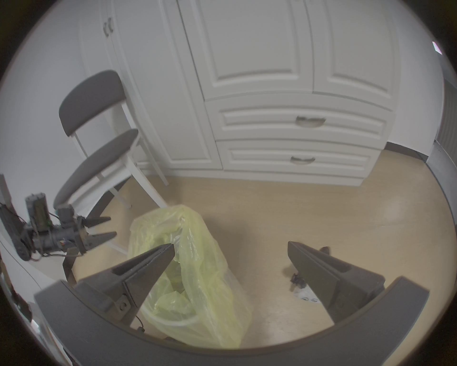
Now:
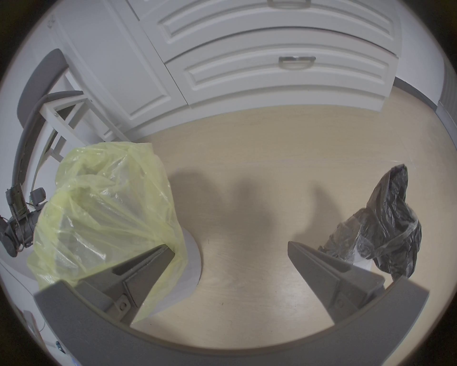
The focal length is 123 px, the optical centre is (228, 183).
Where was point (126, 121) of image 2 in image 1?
[166, 161]
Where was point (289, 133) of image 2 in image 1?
[288, 207]
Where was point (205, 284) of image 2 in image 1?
[232, 292]
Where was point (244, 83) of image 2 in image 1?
[265, 167]
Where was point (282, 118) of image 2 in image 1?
[285, 193]
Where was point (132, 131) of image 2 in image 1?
[168, 169]
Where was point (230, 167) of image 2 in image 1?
[250, 224]
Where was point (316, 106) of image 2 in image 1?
[310, 185]
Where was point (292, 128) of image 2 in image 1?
[290, 203]
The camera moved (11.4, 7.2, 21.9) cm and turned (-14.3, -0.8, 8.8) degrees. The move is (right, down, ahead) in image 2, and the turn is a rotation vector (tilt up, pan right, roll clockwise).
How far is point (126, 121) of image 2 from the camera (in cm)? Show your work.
Same point in image 1: (166, 161)
Lens distortion: too large to triangulate
Estimated depth ≈ 49.6 cm
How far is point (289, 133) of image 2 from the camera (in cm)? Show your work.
Same point in image 1: (288, 207)
Lens distortion: too large to triangulate
Estimated depth ≈ 31.4 cm
